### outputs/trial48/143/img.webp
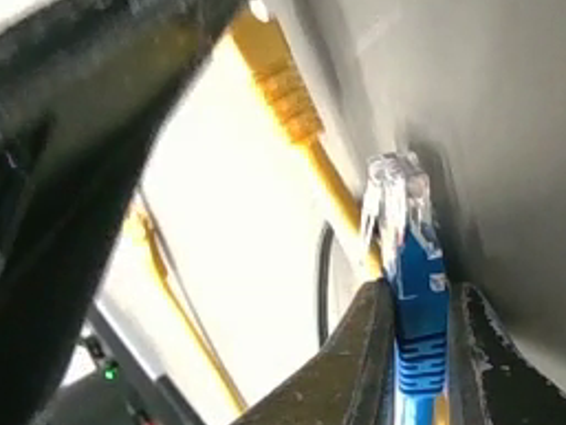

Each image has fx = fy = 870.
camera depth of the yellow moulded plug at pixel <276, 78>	15 centimeters
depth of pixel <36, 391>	14 centimeters
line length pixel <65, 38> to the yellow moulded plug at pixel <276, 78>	5 centimeters
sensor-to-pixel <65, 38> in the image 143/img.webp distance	11 centimeters
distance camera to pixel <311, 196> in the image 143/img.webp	19 centimeters
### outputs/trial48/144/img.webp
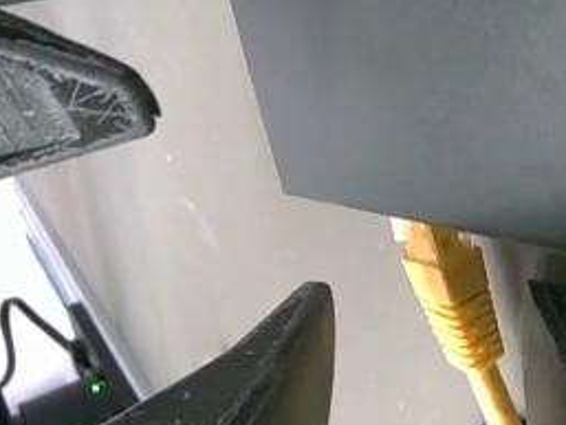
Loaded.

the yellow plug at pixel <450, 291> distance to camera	15 centimeters
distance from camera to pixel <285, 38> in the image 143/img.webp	15 centimeters
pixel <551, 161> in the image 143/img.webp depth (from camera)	11 centimeters
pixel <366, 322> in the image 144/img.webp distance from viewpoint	22 centimeters
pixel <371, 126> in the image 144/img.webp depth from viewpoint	13 centimeters
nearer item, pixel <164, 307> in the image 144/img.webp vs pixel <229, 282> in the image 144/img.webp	Pixel <229, 282> in the image 144/img.webp
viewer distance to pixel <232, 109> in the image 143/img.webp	21 centimeters
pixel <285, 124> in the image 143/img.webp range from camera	16 centimeters
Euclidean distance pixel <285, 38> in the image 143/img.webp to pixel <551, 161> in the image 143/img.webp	6 centimeters
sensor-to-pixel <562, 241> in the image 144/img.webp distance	10 centimeters
